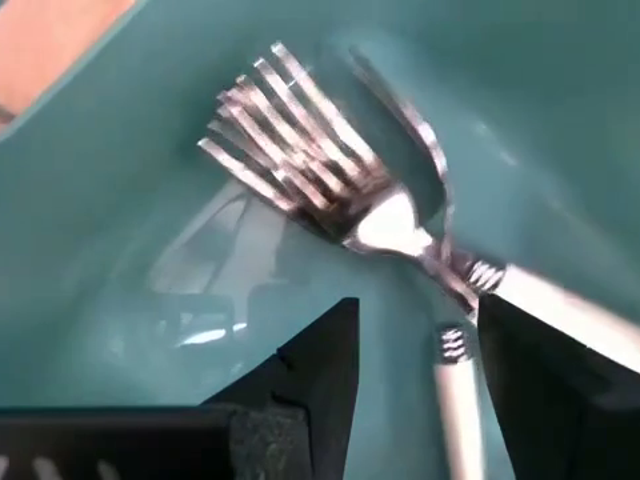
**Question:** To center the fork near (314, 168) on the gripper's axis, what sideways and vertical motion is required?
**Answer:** Left: 2.8 cm and up: 3.3 cm.

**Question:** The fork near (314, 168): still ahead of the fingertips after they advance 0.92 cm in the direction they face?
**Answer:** Yes.

